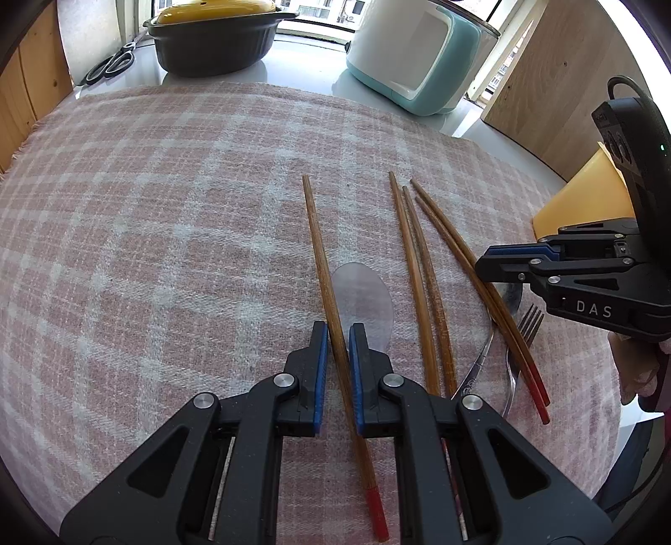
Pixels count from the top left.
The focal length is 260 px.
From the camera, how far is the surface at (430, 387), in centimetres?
12.6 centimetres

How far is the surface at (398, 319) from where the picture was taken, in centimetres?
14.2 centimetres

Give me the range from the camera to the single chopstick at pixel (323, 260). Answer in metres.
0.140 metres

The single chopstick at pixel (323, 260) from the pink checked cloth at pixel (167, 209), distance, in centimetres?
10.2 centimetres

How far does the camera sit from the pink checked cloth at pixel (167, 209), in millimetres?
131 millimetres

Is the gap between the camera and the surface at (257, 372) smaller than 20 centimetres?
Yes

